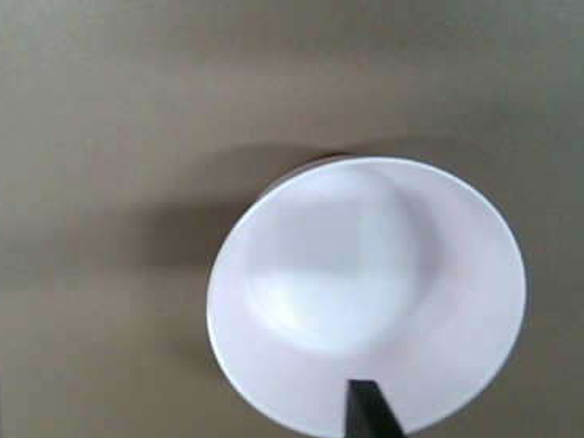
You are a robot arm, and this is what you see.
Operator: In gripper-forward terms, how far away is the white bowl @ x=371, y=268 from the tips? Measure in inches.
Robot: 4.3
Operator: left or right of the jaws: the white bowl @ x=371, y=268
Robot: right
